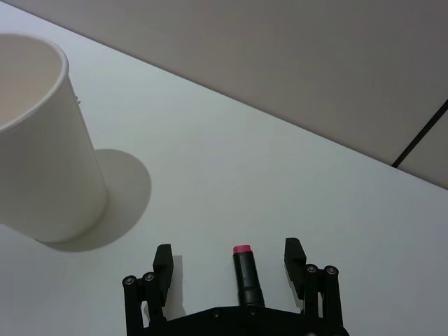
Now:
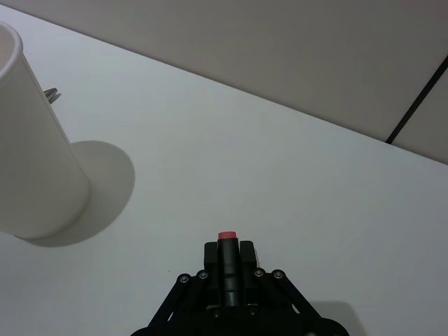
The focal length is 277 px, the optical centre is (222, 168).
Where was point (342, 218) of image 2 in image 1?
[348, 237]
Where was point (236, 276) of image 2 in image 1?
[254, 288]
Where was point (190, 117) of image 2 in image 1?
[205, 131]
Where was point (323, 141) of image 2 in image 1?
[331, 161]
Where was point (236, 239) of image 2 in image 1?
[250, 252]
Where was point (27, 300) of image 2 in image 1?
[46, 302]
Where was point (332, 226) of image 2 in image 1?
[339, 244]
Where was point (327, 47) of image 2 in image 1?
[341, 74]
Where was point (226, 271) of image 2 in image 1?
[244, 284]
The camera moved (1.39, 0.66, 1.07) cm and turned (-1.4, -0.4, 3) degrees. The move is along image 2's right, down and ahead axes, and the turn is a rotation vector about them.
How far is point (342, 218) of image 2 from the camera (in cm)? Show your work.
Same point in image 1: (348, 237)
Lens distortion: small
Corrected for the turn = (348, 237) rotated by (1.4, 0.4, -3) degrees = (353, 223)
Disparity in x = 353 - 342 = 11 px
Pixels from centre = 353 - 222 = 131 px
Depth = (focal length * move right - pixels from centre * move ahead) / disparity = (277 * 1.39 - 131 * 1.07) / 11 = (385.03 - 140.17) / 11 = 244.86 / 11 = 22.3 cm
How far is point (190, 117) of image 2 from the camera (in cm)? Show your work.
Same point in image 1: (205, 131)
Lens distortion: small
Corrected for the turn = (205, 131) rotated by (1.4, 0.4, -3) degrees = (205, 125)
Disparity in x = 205 - 190 = 15 px
Pixels from centre = 205 - 222 = -17 px
Depth = (focal length * move right - pixels from centre * move ahead) / disparity = (277 * 1.39 - (-17) * 1.07) / 15 = (385.03 - (-18.19)) / 15 = 403.22 / 15 = 26.9 cm
